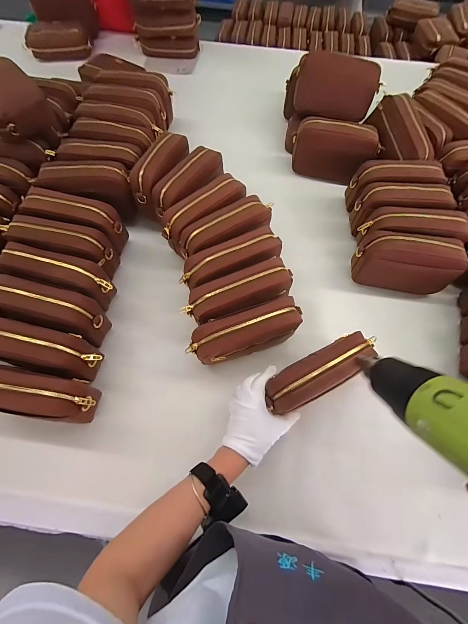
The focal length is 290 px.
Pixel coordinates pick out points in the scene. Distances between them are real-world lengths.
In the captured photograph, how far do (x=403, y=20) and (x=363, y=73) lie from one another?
83.5cm

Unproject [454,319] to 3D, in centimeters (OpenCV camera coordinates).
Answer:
(46.6, 1.6, 60.6)

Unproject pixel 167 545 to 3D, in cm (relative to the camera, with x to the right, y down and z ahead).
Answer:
(-7.7, 27.1, 33.3)

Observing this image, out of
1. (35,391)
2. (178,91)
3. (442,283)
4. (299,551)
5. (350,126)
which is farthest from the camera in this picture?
(178,91)

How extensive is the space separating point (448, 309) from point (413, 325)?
0.264 feet

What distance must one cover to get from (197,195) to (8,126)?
401 millimetres

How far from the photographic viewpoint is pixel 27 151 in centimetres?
62.6

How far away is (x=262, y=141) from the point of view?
31.53 inches

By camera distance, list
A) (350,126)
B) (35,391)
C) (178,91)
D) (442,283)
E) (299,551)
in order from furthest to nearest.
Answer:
1. (178,91)
2. (350,126)
3. (442,283)
4. (35,391)
5. (299,551)

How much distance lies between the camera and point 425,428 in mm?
262

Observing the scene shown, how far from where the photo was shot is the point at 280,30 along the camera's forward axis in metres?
1.168

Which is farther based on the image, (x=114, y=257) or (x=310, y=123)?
(x=310, y=123)

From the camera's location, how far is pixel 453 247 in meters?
0.539

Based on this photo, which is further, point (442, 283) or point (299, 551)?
point (442, 283)

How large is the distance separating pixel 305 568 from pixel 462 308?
59.6cm

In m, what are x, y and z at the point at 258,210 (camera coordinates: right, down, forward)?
(0.048, -0.203, 0.575)

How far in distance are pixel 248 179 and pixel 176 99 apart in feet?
1.193

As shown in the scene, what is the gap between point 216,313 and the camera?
0.512m

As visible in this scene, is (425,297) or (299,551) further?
(425,297)

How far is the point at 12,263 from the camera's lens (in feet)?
1.702

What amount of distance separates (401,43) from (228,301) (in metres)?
1.367

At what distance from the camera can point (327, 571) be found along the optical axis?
0.768 ft

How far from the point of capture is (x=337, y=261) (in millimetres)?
676
